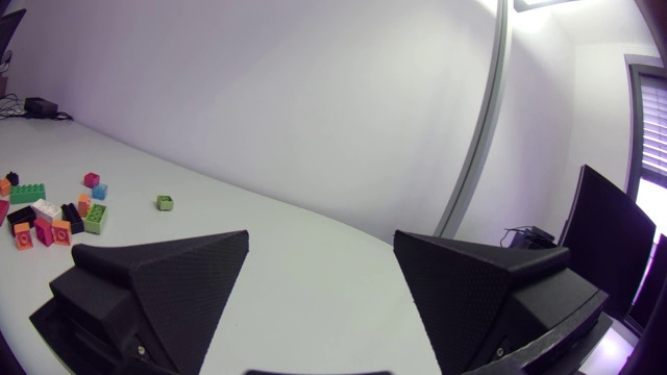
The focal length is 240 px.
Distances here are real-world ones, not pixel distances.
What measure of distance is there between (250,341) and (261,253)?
0.710 feet

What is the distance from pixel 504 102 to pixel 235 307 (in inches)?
47.76

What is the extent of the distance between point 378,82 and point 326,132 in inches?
10.08

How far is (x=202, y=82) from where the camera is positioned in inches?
26.53

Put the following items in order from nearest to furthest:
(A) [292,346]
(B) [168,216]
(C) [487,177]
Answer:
(A) [292,346]
(B) [168,216]
(C) [487,177]

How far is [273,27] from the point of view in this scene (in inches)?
26.33

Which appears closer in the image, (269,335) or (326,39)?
(269,335)

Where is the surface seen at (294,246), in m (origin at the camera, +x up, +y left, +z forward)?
(-0.159, 0.068, 0.516)

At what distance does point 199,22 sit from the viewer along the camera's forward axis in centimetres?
61.4

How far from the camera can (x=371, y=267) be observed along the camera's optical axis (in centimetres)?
53.8

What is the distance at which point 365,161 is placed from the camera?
82.1cm

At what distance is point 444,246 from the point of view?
7.2 cm

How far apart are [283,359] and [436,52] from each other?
1.01 meters

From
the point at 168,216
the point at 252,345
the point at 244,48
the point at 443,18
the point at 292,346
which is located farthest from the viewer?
the point at 443,18

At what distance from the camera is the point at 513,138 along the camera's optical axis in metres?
0.86

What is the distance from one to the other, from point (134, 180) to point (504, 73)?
3.689 ft

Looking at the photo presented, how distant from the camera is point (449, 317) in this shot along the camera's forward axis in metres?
0.06

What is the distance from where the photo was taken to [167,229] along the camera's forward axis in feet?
1.19

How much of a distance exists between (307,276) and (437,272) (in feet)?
1.26

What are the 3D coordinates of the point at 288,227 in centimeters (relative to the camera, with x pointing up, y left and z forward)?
(-13.5, 9.4, 60.3)

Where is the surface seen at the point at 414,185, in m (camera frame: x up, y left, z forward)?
(-0.040, -0.345, 0.867)

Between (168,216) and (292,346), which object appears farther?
(168,216)
